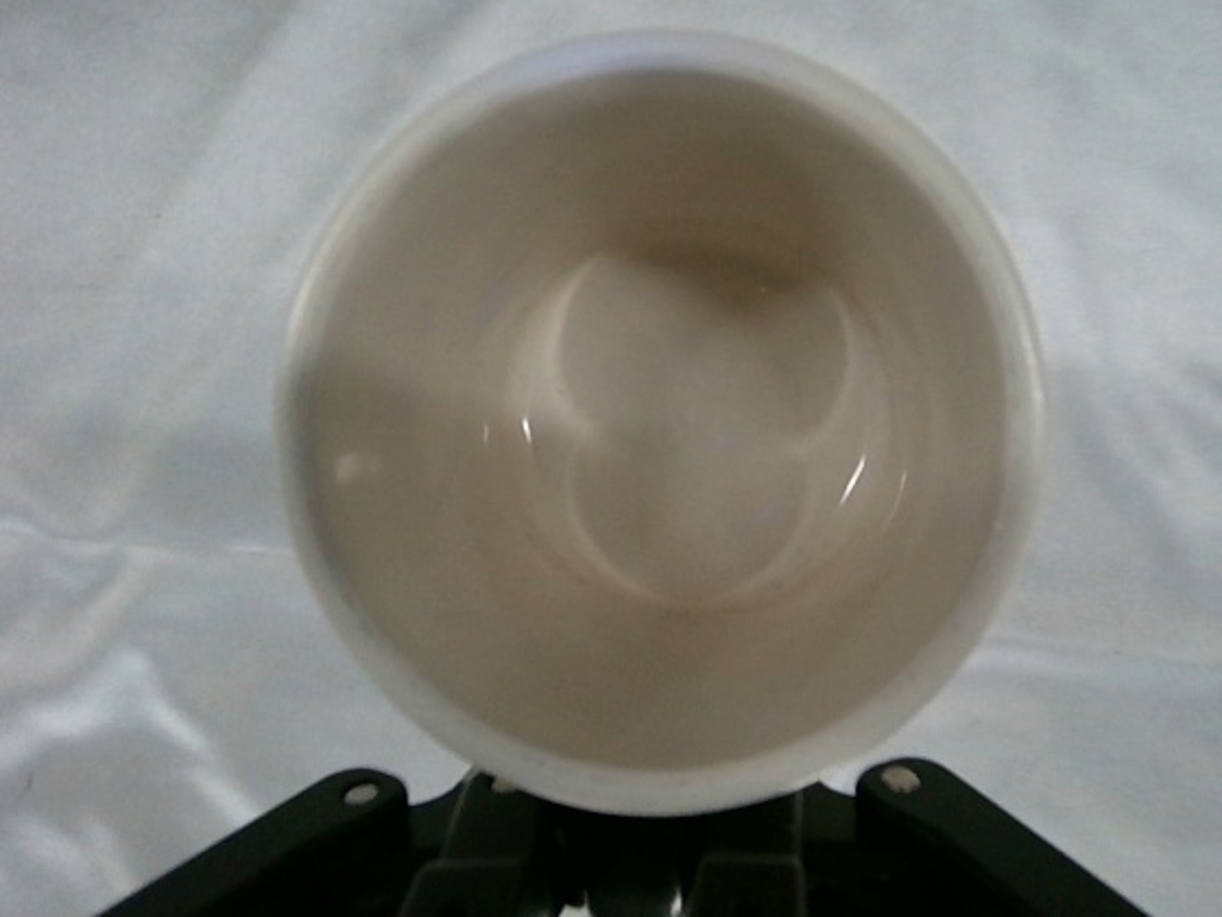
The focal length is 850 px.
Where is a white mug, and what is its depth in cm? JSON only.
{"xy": [662, 396], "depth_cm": 15.6}
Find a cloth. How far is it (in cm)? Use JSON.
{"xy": [1151, 60], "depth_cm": 23.4}
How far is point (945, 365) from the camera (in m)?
0.136
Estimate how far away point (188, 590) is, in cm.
25.7
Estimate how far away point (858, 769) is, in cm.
23.1
